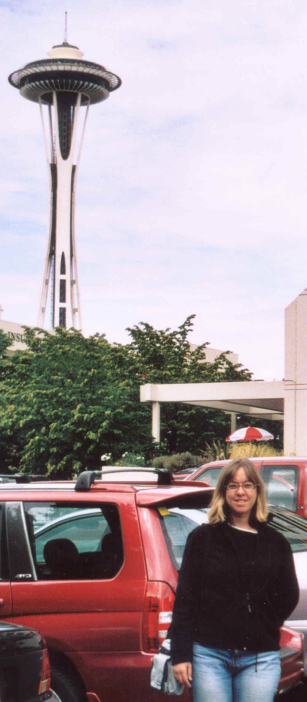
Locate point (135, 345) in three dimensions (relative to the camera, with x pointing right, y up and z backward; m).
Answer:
(-0.96, 0.32, -50.88)

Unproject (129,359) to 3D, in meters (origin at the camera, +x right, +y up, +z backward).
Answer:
(-1.23, -0.44, -48.28)

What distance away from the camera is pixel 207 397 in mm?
36938

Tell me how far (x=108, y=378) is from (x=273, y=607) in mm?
32289

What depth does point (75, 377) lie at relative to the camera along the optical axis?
35.9 m

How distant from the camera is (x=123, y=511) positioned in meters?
5.01

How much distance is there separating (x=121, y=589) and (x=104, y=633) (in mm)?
236

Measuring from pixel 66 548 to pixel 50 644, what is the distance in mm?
518

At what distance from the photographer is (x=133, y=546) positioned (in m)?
4.87

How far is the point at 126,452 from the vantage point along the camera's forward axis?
1367 inches

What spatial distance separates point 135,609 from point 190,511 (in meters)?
0.80

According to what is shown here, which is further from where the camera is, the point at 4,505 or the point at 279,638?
the point at 4,505

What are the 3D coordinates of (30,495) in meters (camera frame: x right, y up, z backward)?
(-0.68, -0.81, -5.29)

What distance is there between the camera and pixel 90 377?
116ft

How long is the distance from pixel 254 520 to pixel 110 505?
1284 millimetres

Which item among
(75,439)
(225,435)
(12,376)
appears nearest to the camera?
(75,439)

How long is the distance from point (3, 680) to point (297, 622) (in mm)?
2942

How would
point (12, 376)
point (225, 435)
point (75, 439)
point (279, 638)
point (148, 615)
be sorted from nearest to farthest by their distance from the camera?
point (279, 638) < point (148, 615) < point (75, 439) < point (12, 376) < point (225, 435)

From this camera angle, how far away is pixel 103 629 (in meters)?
4.79

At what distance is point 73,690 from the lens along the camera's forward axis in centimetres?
489

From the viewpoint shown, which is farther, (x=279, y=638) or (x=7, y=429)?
(x=7, y=429)

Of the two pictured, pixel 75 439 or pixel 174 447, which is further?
pixel 174 447

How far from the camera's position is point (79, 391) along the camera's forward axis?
35.0 metres
